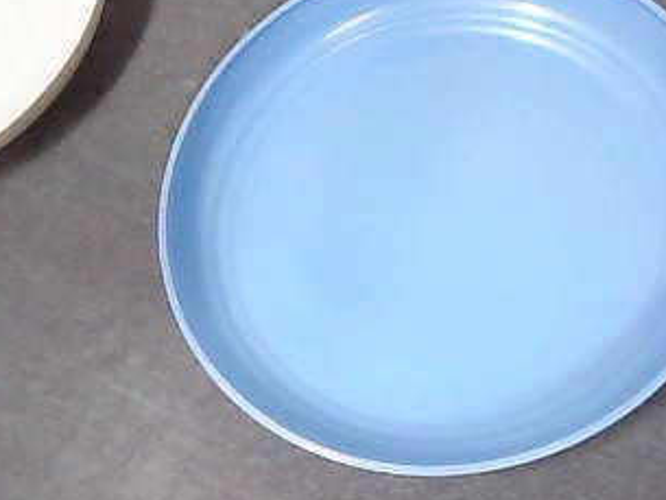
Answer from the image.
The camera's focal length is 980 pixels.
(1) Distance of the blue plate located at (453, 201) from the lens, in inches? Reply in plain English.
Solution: The depth of the blue plate located at (453, 201) is 14.4 in.
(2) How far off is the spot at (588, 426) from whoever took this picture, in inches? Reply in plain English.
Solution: The depth of the spot at (588, 426) is 12.2 in.
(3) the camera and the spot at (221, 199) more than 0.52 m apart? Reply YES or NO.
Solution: NO
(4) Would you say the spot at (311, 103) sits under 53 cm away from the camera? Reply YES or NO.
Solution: YES
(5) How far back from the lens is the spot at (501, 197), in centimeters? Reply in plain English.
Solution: From the viewpoint of this photo, the spot at (501, 197) is 36.3 cm away.
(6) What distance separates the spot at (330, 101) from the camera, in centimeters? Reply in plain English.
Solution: The spot at (330, 101) has a depth from the camera of 38.9 cm.
